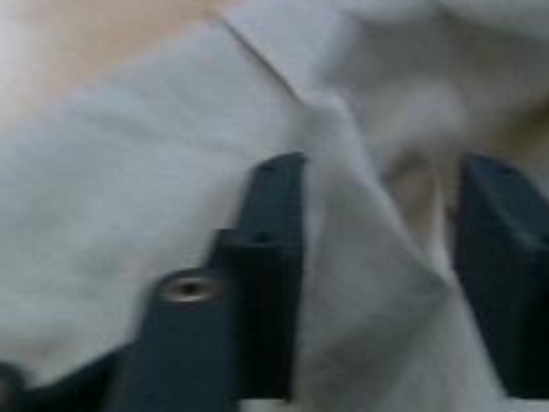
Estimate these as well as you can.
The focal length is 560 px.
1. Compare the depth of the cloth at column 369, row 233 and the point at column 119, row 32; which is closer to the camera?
cloth at column 369, row 233
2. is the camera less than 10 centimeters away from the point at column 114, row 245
No
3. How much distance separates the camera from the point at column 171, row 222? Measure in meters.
0.213
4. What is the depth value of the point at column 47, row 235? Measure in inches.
8.4
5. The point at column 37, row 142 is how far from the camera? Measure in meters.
0.239
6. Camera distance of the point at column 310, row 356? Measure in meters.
0.178
